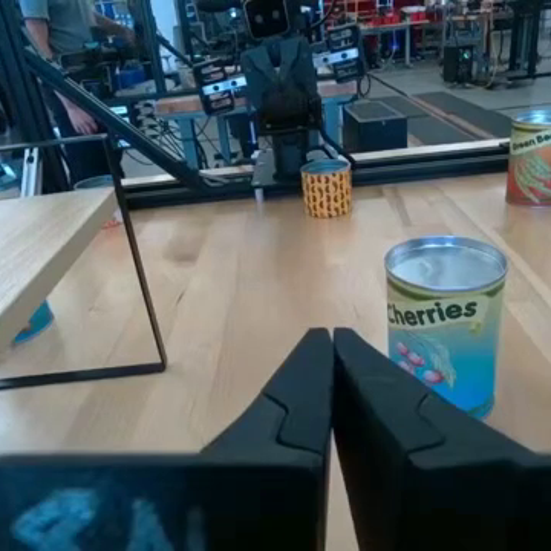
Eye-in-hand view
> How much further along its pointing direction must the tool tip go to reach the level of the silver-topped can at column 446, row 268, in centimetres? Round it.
17 cm
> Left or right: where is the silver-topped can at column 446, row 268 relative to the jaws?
Right
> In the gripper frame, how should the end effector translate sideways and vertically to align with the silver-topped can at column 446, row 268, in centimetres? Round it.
Right 8 cm, then down 4 cm
